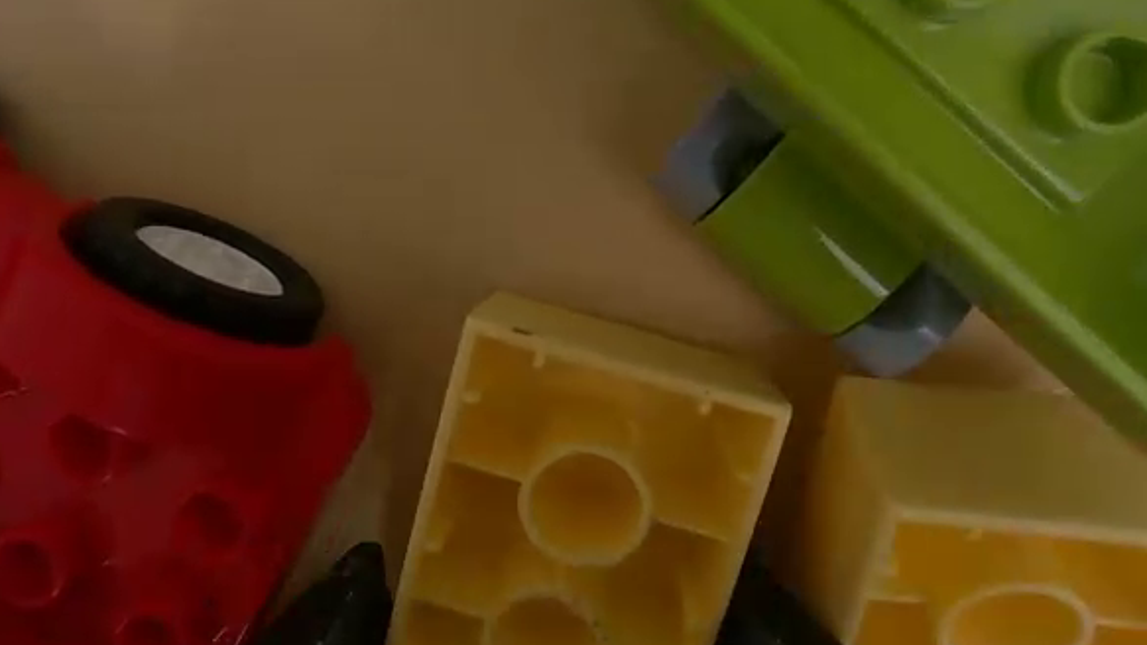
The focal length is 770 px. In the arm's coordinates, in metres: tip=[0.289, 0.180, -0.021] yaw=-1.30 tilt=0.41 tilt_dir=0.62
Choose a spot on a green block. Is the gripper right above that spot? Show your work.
Green block: pixel (913, 46)
Going straight down, the gripper lands at: (538, 586)
Gap right in the image: about 0.037 m
Gap up in the image: about 0.059 m
Image right, in the arm's axes = (cos(yaw), sin(yaw)) = (cos(-1.30), sin(-1.30)) = (0.267, -0.964)
Image up, in the arm's axes = (-sin(yaw), cos(yaw)) = (0.964, 0.267)
Move = gap right * image right + gap up * image up = 0.037 * (0.267, -0.964) + 0.059 * (0.964, 0.267) = (0.067, -0.020) m
Goal = tip + move = (0.289, 0.180) + (0.067, -0.020) = (0.356, 0.160) m
Length of the move = sqrt(0.067^2 + (-0.020)^2) = 0.070 m
Lined up (within 0.02 m)? 0.070 >= 0.02, so no
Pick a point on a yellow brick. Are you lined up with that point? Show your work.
Yellow brick: pixel (589, 502)
Going straight down, the gripper lands at: (538, 586)
Gap right in the image: about 0.007 m
Gap up in the image: about 0.016 m
Image right, in the arm's axes = (cos(yaw), sin(yaw)) = (cos(-1.30), sin(-1.30)) = (0.267, -0.964)
Image up, in the arm's axes = (-sin(yaw), cos(yaw)) = (0.964, 0.267)
Move = gap right * image right + gap up * image up = 0.007 * (0.267, -0.964) + 0.016 * (0.964, 0.267) = (0.017, -0.002) m
Goal = tip + move = (0.289, 0.180) + (0.017, -0.002) = (0.306, 0.178) m
Length of the move = sqrt(0.017^2 + (-0.002)^2) = 0.017 m
Lined up (within 0.02 m)? 0.017 < 0.02, so yes
